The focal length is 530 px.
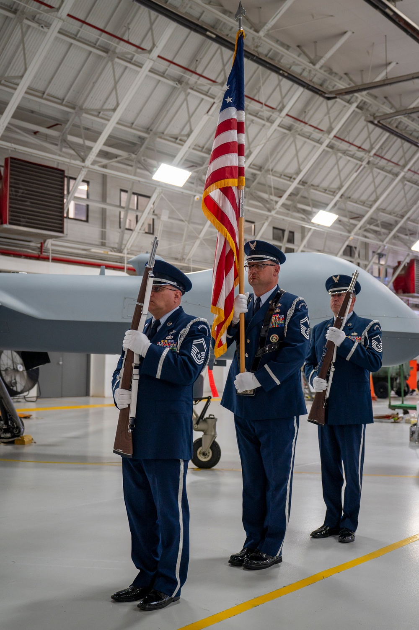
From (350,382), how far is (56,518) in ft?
8.77

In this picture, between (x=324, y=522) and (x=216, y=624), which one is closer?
(x=216, y=624)

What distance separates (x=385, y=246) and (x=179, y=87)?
12620mm

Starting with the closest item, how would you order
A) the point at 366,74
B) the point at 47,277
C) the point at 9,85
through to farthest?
the point at 47,277 → the point at 9,85 → the point at 366,74

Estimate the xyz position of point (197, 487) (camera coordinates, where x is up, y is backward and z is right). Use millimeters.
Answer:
(-1824, -5617, -126)

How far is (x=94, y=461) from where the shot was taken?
7.06 m

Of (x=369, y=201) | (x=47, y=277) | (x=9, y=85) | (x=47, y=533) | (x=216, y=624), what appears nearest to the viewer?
(x=216, y=624)

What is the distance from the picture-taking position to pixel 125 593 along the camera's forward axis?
9.30 ft

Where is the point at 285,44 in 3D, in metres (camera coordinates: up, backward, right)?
(7.00, -13.73, 1.97)

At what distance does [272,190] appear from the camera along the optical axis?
16.5 meters

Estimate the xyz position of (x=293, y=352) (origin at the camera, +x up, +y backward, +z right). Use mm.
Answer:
(-234, -3324, 527)

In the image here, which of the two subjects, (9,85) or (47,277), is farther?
(9,85)

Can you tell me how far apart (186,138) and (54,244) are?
485 centimetres

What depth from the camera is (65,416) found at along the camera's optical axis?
12.2 meters

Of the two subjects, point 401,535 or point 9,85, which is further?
point 9,85

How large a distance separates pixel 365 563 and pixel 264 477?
855 millimetres

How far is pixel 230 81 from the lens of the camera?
3807 millimetres

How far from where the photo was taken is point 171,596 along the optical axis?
2.76m

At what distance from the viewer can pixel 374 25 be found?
41.3 ft

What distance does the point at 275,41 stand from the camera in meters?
13.4

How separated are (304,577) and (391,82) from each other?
12.6 metres

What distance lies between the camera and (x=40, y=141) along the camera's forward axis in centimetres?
1281

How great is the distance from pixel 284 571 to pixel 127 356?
1.69 m
